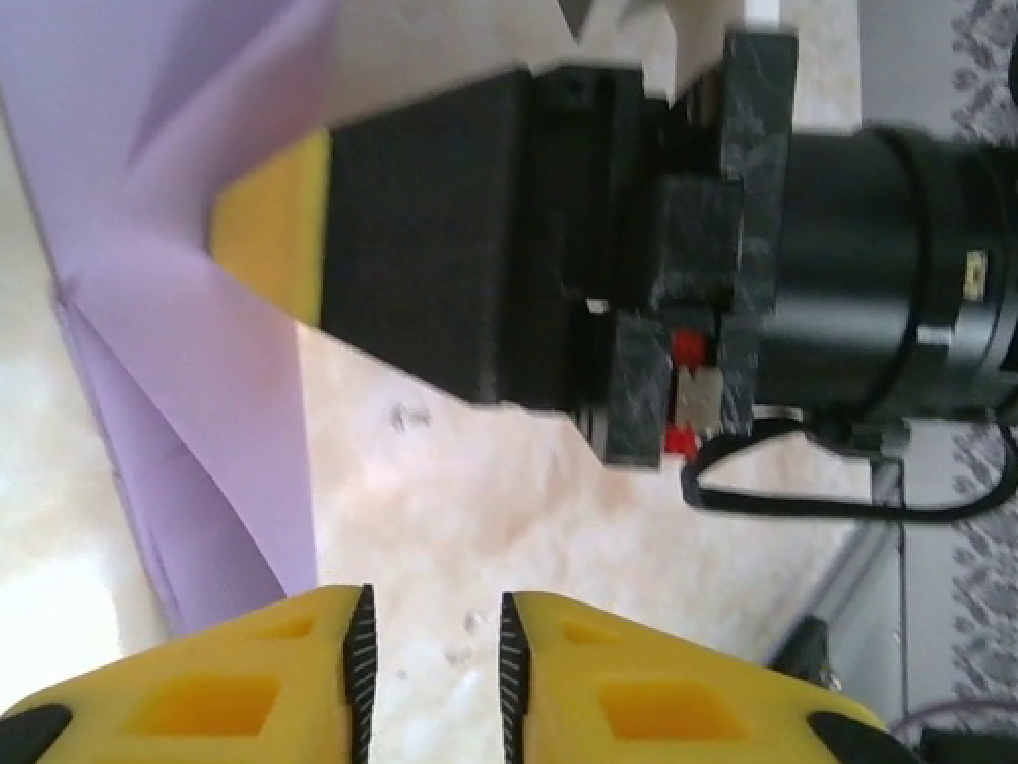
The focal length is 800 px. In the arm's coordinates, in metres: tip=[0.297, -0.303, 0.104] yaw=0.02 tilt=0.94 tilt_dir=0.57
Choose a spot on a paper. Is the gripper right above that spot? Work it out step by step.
Paper: pixel (155, 66)
Going straight down, the gripper lands at: (84, 508)
Offset right in the image ≈ 0.013 m
Offset up in the image ≈ 0.087 m
Image right, in the arm's axes = (cos(yaw), sin(yaw)) = (cos(0.02), sin(0.02)) = (1.000, 0.020)
Image up, in the arm's axes = (-sin(yaw), cos(yaw)) = (-0.020, 1.000)
Move = offset right × image right + offset up × image up = 0.013 × (1.000, 0.020) + 0.087 × (-0.020, 1.000) = (0.011, 0.087) m
New position = tip + move = (0.297, -0.303) + (0.011, 0.087) = (0.308, -0.216) m
Length of the move = √(0.011² + 0.087²) = 0.088 m
Lined up (within 0.02 m)? 0.088 ≥ 0.02, so no
